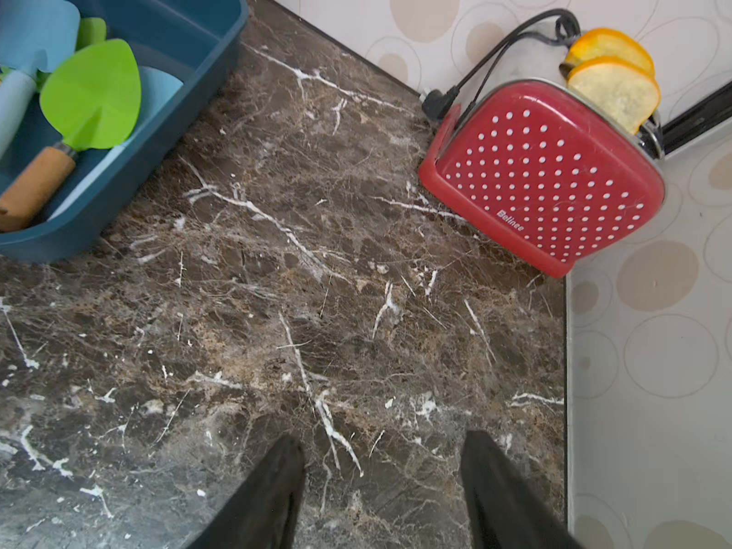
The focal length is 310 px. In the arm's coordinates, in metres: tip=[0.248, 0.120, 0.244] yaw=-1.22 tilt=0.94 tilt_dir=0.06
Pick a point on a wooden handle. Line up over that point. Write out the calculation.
Wooden handle: at (57, 163)
Spot straight below the gripper: (295, 428)
Offset right in the picture ≈ -0.234 m
Offset up in the picture ≈ 0.199 m
Picture right, in the arm's axes = (cos(yaw), sin(yaw)) = (cos(-1.22), sin(-1.22)) = (0.344, -0.939)
Picture up, in the arm's axes = (-sin(yaw), cos(yaw)) = (0.939, 0.344)
Move = offset right × picture right + offset up × picture up = -0.234 × (0.344, -0.939) + 0.199 × (0.939, 0.344) = (0.106, 0.288) m
Target = tip + move = (0.248, 0.120) + (0.106, 0.288) = (0.354, 0.408) m
Distance to move = √(0.106² + 0.288²) = 0.307 m
Already lined up (within 0.02 m)? 0.307 ≥ 0.02, so no
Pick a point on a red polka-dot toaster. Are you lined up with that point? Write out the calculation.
Red polka-dot toaster: at (539, 172)
Spot straight below the gripper: (295, 428)
Offset right in the picture ≈ 0.233 m
Offset up in the picture ≈ 0.258 m
Picture right, in the arm's axes = (cos(yaw), sin(yaw)) = (cos(-1.22), sin(-1.22)) = (0.344, -0.939)
Picture up, in the arm's axes = (-sin(yaw), cos(yaw)) = (0.939, 0.344)
Move = offset right × picture right + offset up × picture up = 0.233 × (0.344, -0.939) + 0.258 × (0.939, 0.344) = (0.322, -0.130) m
Target = tip + move = (0.248, 0.120) + (0.322, -0.130) = (0.570, -0.010) m
Distance to move = √(0.322² + (-0.130)²) = 0.347 m
Lined up (within 0.02 m)? 0.347 ≥ 0.02, so no
